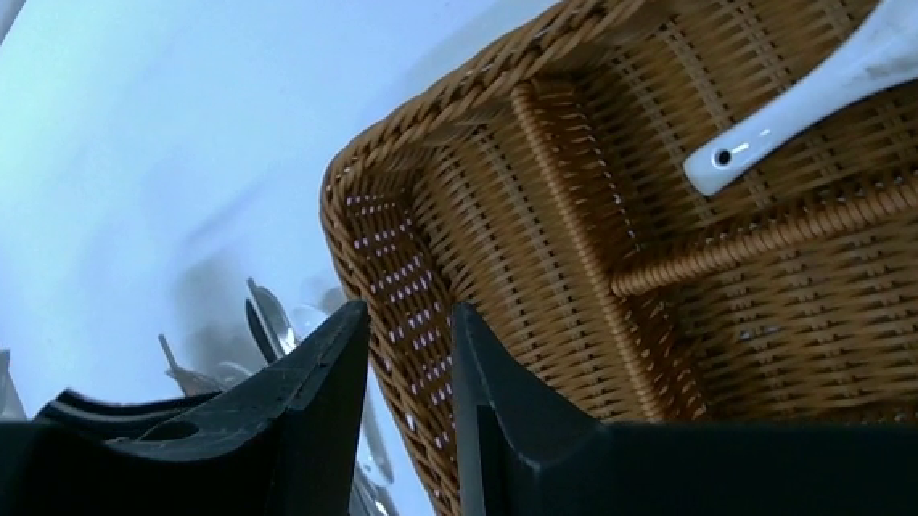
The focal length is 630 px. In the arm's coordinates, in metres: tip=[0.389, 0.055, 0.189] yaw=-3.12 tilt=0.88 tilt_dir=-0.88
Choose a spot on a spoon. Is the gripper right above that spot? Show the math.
Spoon: pixel (888, 53)
Going straight down, the gripper lands at: (642, 213)
Gap right in the picture ≈ 0.080 m
Gap up in the picture ≈ 0.064 m
Picture right, in the arm's axes = (cos(yaw), sin(yaw)) = (cos(-3.12), sin(-3.12)) = (-1.000, -0.022)
Picture up, in the arm's axes = (-sin(yaw), cos(yaw)) = (0.022, -1.000)
Move = gap right × picture right + gap up × picture up = 0.080 × (-1.000, -0.022) + 0.064 × (0.022, -1.000) = (-0.079, -0.066) m
Target = tip + move = (0.389, 0.055) + (-0.079, -0.066) = (0.310, -0.011) m
Distance to move = √((-0.079)² + (-0.066)²) = 0.103 m
Lined up (within 0.02 m)? 0.103 ≥ 0.02, so no
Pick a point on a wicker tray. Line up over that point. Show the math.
Wicker tray: pixel (523, 190)
Going straight down, the gripper lands at: (642, 213)
Gap right in the picture ≈ -0.060 m
Gap up in the picture ≈ 0.004 m
Picture right, in the arm's axes = (cos(yaw), sin(yaw)) = (cos(-3.12), sin(-3.12)) = (-1.000, -0.022)
Picture up, in the arm's axes = (-sin(yaw), cos(yaw)) = (0.022, -1.000)
Move = gap right × picture right + gap up × picture up = -0.060 × (-1.000, -0.022) + 0.004 × (0.022, -1.000) = (0.060, -0.003) m
Target = tip + move = (0.389, 0.055) + (0.060, -0.003) = (0.449, 0.052) m
Distance to move = √(0.060² + (-0.003)²) = 0.060 m
Already lined up (within 0.02 m)? 0.060 ≥ 0.02, so no
